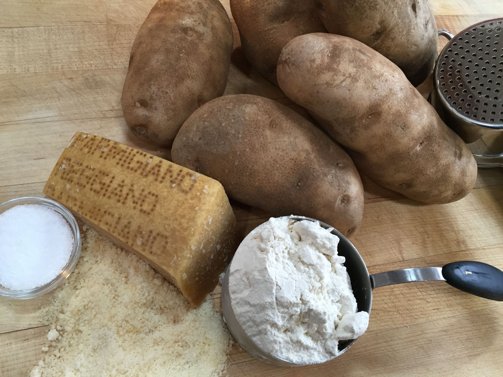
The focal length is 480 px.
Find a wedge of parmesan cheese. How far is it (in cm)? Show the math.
Location: (149, 209)
Edge pixels: (62, 155), (229, 260)
Apparent span = sqrt((229 - 62)^2 + (260 - 155)^2) = 197 px
Physical span ≈ 11.4 cm
Depth = focal length * physical span / apparent span = 480 * 11.4 / 197 = 27.8 cm
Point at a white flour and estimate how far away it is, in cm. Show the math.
Location: (294, 291)
Edge pixels: (260, 225), (328, 358)
Apparent span = sqrt((328 - 260)^2 + (358 - 225)^2) = 149 px
Physical span ≈ 7.6 cm
Depth = focal length * physical span / apparent span = 480 * 7.6 / 149 = 24.5 cm
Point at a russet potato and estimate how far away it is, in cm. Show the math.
Location: (377, 117)
Edge pixels: (289, 42), (466, 194)
Apparent span = sqrt((466 - 289)^2 + (194 - 42)^2) = 233 px
Physical span ≈ 14.2 cm
Depth = focal length * physical span / apparent span = 480 * 14.2 / 233 = 29.3 cm
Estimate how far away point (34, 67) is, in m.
0.33
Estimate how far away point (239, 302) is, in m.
0.25
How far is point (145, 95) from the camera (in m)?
0.30
